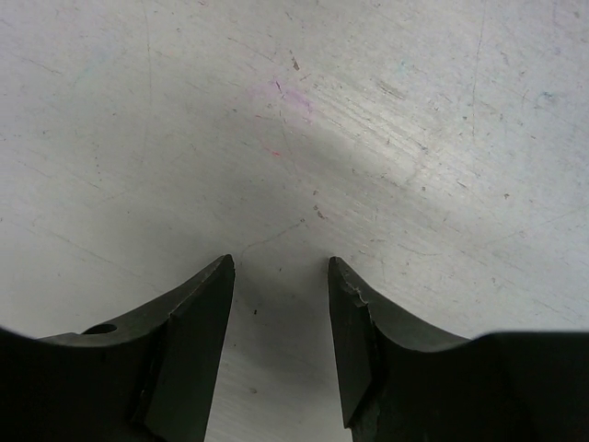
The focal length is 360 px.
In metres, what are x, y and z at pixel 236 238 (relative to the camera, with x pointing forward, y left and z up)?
(0.148, 0.024, -0.005)

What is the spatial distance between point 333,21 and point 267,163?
0.057m

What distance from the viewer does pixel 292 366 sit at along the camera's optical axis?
15.9 cm

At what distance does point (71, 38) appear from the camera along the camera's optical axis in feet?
0.446

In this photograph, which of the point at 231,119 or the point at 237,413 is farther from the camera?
the point at 237,413

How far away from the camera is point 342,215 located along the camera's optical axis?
5.68 inches

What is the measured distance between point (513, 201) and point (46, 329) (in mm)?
207

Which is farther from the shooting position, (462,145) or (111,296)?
(111,296)

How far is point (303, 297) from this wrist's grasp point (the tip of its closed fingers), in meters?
0.017

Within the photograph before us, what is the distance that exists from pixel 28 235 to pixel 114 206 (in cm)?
4.1

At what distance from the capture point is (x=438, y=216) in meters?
0.142

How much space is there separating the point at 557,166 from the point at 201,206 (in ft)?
0.458

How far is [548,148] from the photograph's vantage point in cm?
13.5

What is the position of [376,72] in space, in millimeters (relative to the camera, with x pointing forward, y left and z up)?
(133, -30, 57)

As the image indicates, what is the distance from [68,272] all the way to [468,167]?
0.564ft

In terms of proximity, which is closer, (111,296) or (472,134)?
(472,134)

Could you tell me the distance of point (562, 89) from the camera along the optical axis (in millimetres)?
131

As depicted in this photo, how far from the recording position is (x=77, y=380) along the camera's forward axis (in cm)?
4.9

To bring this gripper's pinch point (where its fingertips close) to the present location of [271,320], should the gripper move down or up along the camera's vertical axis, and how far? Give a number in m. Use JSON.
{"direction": "down", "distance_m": 0.024}

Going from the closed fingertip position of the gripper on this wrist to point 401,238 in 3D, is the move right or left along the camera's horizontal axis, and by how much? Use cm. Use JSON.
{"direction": "right", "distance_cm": 4.9}

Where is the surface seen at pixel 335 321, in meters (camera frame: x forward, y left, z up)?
(0.125, -0.014, -0.033)

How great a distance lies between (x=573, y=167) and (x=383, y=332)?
0.385 feet

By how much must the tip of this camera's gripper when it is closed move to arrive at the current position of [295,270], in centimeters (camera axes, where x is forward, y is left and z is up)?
(0.0, -0.7, -0.2)

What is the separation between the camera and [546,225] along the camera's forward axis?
0.462 ft

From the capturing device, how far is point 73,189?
148 mm
